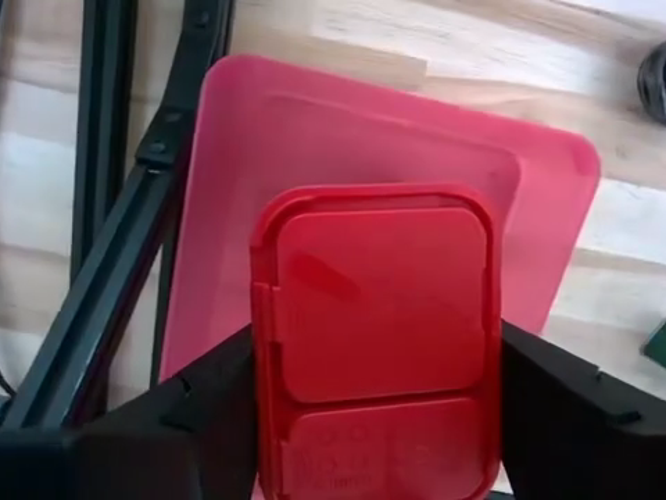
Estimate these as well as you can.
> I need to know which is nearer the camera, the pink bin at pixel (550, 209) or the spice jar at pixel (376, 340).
The spice jar
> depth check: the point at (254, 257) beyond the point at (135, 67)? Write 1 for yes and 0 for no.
0
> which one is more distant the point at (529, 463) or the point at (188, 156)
The point at (188, 156)
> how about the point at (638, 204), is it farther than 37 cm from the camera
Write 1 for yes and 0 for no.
0
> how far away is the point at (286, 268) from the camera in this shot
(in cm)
About 7.6 cm
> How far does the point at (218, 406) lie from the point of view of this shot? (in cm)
About 6.7 cm
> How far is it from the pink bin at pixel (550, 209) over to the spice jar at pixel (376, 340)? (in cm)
About 23.7 cm
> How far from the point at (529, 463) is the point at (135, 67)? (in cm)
About 28.0 cm
